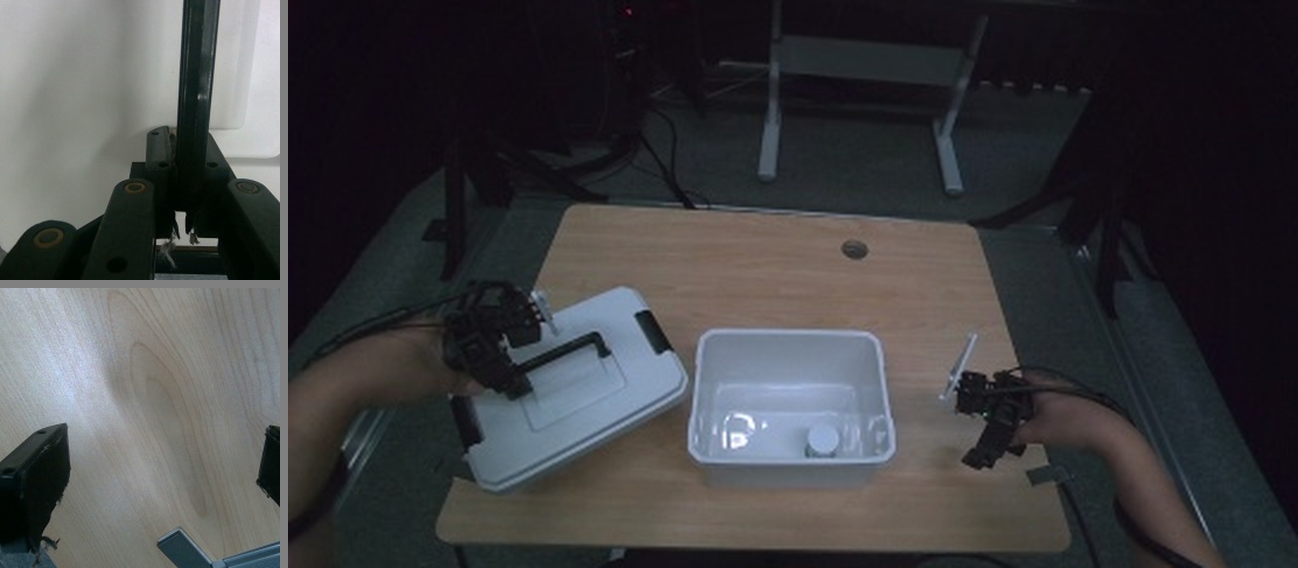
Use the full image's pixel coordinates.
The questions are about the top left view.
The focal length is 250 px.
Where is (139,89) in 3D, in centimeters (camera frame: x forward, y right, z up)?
(15.6, 0.0, 3.1)

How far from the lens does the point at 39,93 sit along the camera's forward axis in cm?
16.3

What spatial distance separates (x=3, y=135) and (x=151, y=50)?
113 mm

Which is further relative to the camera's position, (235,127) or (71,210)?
(71,210)

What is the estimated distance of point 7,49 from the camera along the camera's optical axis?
0.498 feet

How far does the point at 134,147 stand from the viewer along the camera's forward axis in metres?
0.168

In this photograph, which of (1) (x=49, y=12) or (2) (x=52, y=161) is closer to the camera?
(1) (x=49, y=12)

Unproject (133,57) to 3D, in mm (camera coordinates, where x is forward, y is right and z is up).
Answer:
(148, -4, 48)

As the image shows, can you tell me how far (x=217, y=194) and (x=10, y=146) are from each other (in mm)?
148

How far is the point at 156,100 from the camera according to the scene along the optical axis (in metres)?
0.158

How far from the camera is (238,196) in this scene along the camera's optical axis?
0.069m

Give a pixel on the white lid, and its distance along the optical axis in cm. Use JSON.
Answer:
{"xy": [68, 105], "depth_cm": 16.4}

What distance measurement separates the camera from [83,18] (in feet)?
0.459

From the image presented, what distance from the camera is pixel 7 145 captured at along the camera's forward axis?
175 millimetres

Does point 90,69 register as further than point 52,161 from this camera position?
No

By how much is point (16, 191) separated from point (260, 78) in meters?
0.180

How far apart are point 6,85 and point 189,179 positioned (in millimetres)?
138

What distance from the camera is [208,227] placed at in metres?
0.080
